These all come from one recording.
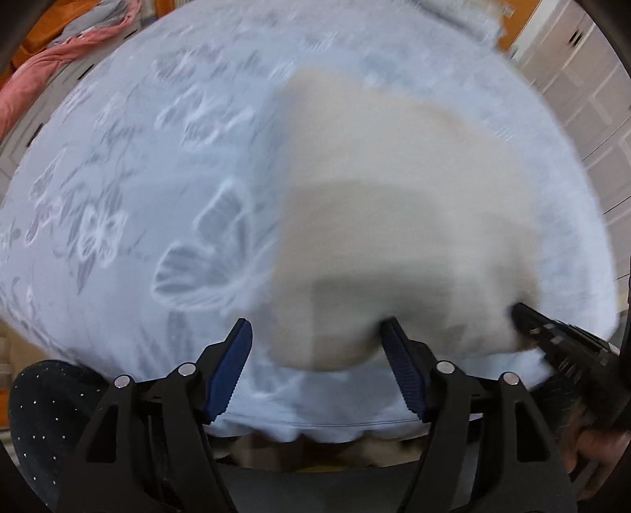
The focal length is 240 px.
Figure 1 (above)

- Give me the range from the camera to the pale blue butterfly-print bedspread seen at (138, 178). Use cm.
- 18.5 centimeters.
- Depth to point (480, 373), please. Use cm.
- 17.9 centimeters.
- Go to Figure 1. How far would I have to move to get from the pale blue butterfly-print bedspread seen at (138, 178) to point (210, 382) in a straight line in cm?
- 21.8 centimeters.
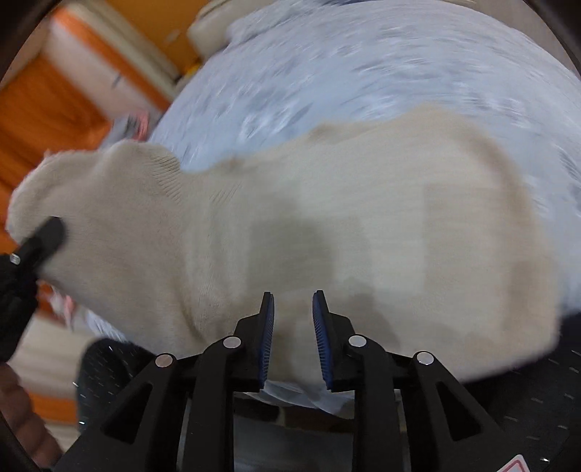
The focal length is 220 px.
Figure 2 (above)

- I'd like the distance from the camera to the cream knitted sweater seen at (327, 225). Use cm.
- 20.5 centimeters.
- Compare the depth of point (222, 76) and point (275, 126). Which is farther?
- Point (222, 76).
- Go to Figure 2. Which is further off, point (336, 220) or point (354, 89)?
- Point (354, 89).
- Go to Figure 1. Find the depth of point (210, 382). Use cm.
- 6.8 centimeters.
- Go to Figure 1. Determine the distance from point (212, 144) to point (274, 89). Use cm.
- 11.6 centimeters.
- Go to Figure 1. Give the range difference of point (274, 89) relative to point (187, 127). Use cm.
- 3.7 centimeters.
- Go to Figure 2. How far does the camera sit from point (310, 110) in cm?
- 31.4 centimeters.
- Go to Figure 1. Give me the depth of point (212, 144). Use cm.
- 20.7 centimeters.
